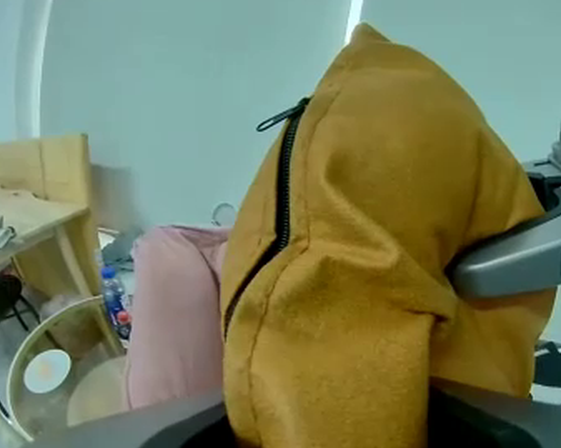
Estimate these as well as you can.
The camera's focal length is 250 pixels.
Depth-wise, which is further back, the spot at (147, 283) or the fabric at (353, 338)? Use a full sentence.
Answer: Between the spot at (147, 283) and the fabric at (353, 338), the object deeper in the scene is the spot at (147, 283).
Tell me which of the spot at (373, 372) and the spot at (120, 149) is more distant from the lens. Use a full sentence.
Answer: Seen from the camera, of the spot at (373, 372) and the spot at (120, 149) the further one is the spot at (120, 149).
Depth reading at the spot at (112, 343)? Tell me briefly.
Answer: The spot at (112, 343) sits 36.4 in from the camera.
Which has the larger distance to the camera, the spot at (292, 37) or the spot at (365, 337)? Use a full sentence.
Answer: Between the spot at (292, 37) and the spot at (365, 337), the object deeper in the scene is the spot at (292, 37).
